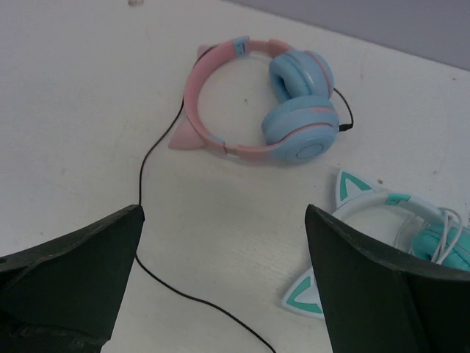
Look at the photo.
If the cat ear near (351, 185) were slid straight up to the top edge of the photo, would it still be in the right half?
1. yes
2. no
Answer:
1.
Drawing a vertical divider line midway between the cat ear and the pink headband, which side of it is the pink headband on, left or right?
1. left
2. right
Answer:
1.
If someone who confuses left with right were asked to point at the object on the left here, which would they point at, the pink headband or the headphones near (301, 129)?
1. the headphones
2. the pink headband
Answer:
1.
